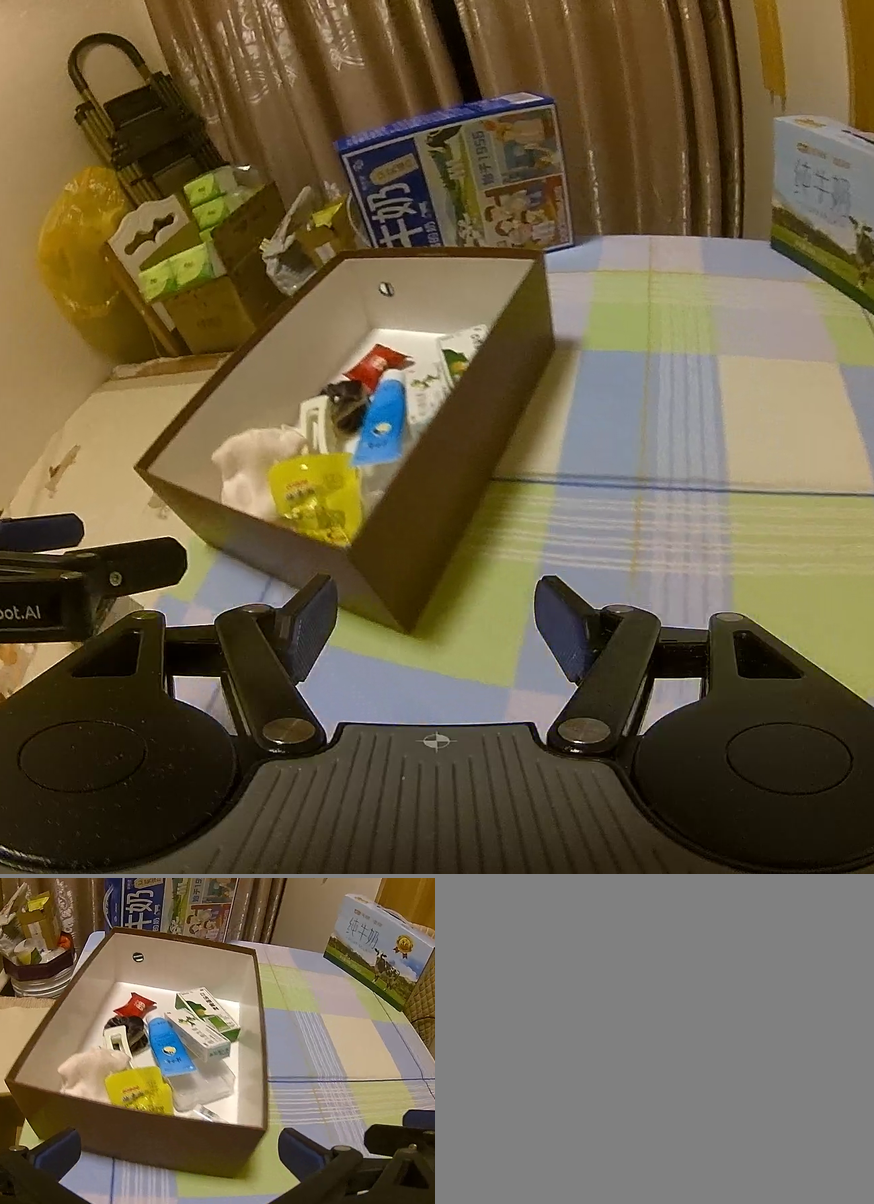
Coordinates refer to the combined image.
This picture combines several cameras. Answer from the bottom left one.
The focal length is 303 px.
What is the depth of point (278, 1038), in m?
0.497
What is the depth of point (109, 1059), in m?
0.334
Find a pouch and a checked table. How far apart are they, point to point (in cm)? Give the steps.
Pouch: pixel (139, 1093), depth ~ 34.5 cm
Checked table: pixel (350, 1051), depth ~ 49.5 cm
Offset in the image plane ~ 36.3 cm
Depth offset = 49.5 - 34.5 = 15.0 cm
Distance = sqrt(offset in the image plane**2 + depth offset**2) = sqrt(36.3**2 + 15.0**2) = 39.3 cm
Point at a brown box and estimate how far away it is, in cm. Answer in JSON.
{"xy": [147, 1145], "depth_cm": 28.3}
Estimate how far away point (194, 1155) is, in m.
0.284
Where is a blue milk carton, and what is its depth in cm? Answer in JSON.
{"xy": [175, 897], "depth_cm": 54.4}
